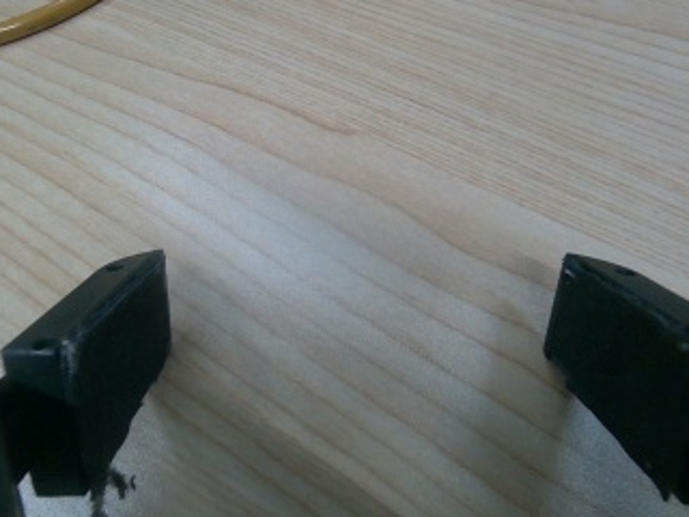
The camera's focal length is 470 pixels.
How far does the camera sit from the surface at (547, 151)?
13.2 cm
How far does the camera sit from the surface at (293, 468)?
9.3 cm
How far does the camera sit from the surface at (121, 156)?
12.4 cm
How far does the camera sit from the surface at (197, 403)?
9.7 cm
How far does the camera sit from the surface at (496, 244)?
11.8 cm
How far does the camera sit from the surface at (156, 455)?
9.2 cm
